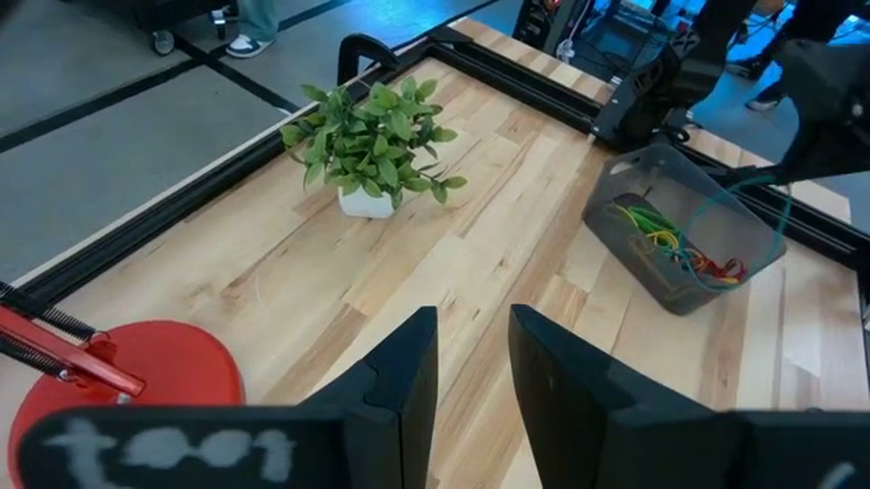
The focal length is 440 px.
[INFO] gripper advance needed to reach the plant: 0.308 meters.
[INFO] in-plane offset from the gripper axis to the plant: Left: 0.078 meters, then up: 0.015 meters.
